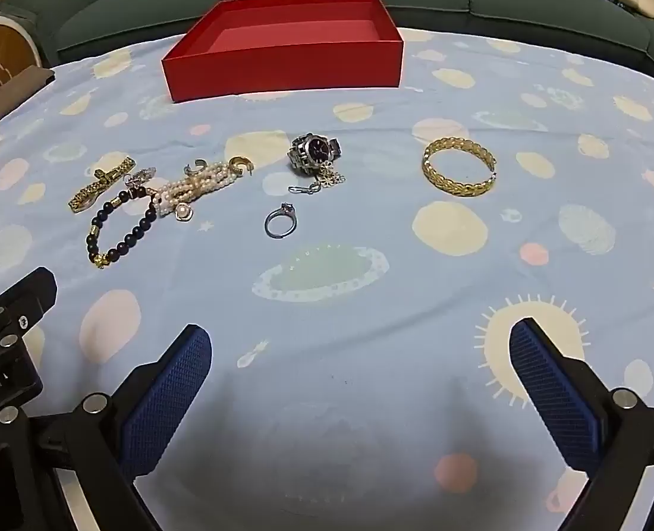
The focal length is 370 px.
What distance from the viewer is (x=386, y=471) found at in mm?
141

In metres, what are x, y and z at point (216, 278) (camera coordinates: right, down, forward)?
(-0.064, 0.009, 0.205)

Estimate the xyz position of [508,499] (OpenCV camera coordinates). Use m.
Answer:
(0.076, 0.108, 0.124)

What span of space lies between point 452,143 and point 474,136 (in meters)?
0.027

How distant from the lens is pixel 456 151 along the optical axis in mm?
262

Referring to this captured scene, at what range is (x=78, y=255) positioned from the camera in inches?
8.63

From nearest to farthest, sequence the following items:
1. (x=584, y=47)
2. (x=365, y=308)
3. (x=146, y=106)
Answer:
(x=365, y=308), (x=146, y=106), (x=584, y=47)

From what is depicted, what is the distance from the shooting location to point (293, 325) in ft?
0.611

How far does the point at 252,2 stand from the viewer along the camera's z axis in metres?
0.433

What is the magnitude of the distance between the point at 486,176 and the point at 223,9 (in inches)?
18.31

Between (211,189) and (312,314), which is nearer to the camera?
(312,314)

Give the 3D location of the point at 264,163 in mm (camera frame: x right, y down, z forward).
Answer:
(-48, -75, 264)

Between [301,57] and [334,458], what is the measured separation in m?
0.317

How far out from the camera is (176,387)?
0.092m

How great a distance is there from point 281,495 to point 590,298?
0.647 ft

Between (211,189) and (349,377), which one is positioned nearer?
(349,377)

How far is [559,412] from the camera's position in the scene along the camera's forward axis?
75 millimetres

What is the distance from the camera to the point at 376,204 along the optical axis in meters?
0.233

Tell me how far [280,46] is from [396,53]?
0.356 feet

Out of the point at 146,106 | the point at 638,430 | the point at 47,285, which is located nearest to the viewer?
the point at 638,430

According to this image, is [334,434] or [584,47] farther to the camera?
[584,47]

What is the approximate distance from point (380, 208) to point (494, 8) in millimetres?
936

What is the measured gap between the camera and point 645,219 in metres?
0.207
